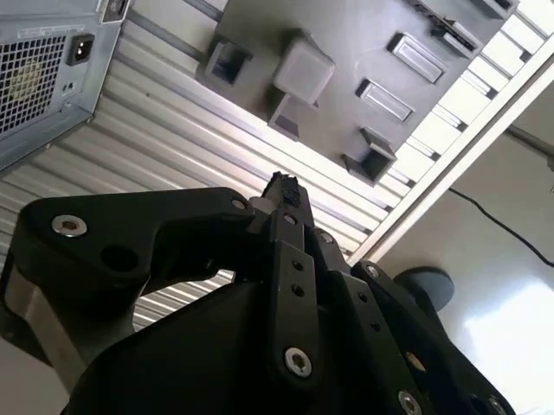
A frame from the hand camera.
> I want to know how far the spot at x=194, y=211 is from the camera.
I'd say 94 mm.
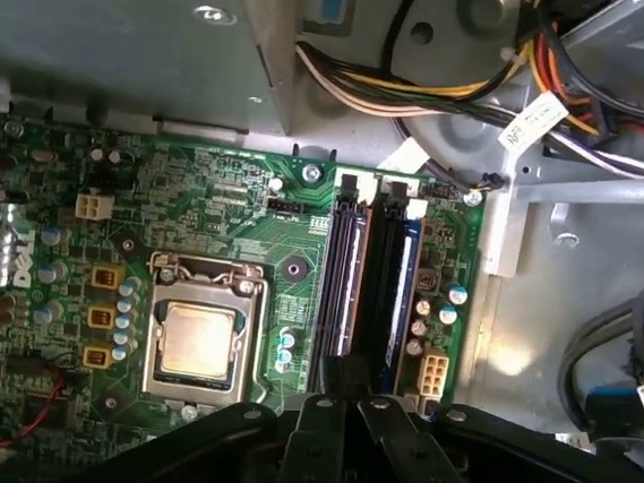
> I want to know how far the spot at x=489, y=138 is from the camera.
I'd say 209 mm.
